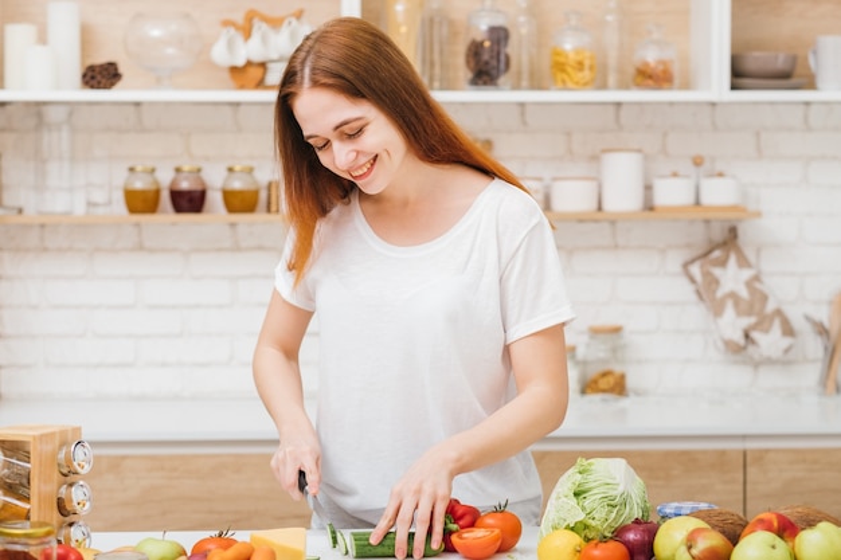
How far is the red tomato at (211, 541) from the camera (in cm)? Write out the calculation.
Edge pixels: (190, 554), (235, 539)
Physical size ~ 6.8 cm
Size in pixels = sqrt((235 - 190)**2 + (554 - 539)**2) = 47 px
Focal length ~ 1210 px
Depth = focal length * physical size / size in pixels = 1210 * 6.8 / 47 = 175.1 cm
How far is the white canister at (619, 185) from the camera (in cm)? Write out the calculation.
Edge pixels: (622, 150), (622, 212)
Physical size ~ 19.2 cm
Size in pixels = 212 - 150 = 62 px
Depth = focal length * physical size / size in pixels = 1210 * 19.2 / 62 = 374.7 cm
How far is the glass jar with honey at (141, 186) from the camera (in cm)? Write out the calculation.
Edge pixels: (141, 165), (141, 213)
Physical size ~ 14.8 cm
Size in pixels = 213 - 165 = 48 px
Depth = focal length * physical size / size in pixels = 1210 * 14.8 / 48 = 373.1 cm
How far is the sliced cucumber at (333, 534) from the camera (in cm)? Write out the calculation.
Edge pixels: (329, 522), (336, 548)
Physical size ~ 4.1 cm
Size in pixels = sqrt((336 - 329)**2 + (548 - 522)**2) = 27 px
Depth = focal length * physical size / size in pixels = 1210 * 4.1 / 27 = 183.7 cm
